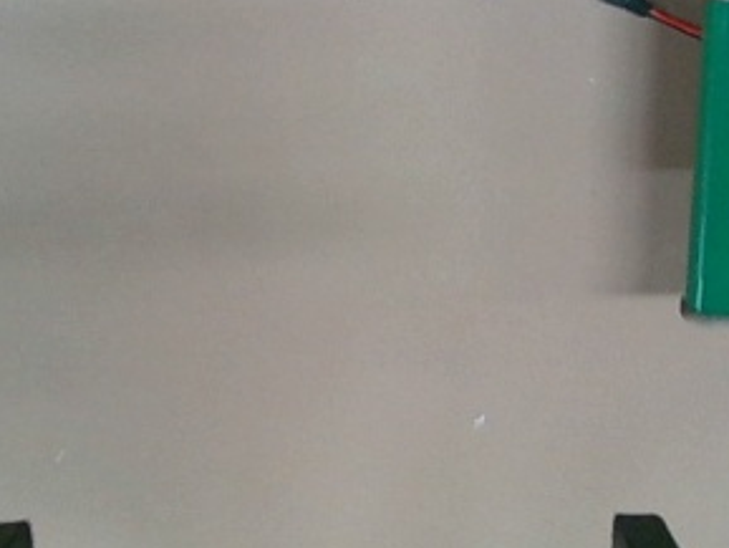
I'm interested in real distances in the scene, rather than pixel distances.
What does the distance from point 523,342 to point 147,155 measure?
228mm

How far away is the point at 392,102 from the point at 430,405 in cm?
18.0

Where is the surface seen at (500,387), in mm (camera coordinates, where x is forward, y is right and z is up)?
(562, 77, -63)

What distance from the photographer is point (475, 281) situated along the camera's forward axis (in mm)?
535

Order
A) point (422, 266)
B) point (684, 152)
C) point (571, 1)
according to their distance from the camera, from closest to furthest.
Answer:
point (571, 1) < point (684, 152) < point (422, 266)

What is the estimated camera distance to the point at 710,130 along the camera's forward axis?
0.423 m

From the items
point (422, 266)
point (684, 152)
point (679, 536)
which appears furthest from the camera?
point (679, 536)

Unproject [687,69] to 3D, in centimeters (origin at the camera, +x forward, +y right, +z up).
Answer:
(47.7, 16.2, 10.2)

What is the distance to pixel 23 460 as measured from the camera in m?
0.603

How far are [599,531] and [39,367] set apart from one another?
1.128ft

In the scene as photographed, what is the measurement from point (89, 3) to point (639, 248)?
312 millimetres

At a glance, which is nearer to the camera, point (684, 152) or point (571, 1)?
point (571, 1)

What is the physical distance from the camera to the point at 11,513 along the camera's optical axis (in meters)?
0.621

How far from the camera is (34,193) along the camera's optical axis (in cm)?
52.8

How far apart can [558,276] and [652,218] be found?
0.059m

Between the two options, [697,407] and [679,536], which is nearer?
[697,407]

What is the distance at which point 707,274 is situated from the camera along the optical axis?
0.449 metres

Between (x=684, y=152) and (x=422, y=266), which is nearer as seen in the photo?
(x=684, y=152)

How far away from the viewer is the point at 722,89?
41.3 cm

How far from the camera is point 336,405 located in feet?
1.883

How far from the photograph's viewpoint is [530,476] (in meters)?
0.587

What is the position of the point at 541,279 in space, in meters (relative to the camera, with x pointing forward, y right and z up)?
(0.532, 0.096, -0.002)

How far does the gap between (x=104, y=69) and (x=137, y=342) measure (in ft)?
0.517
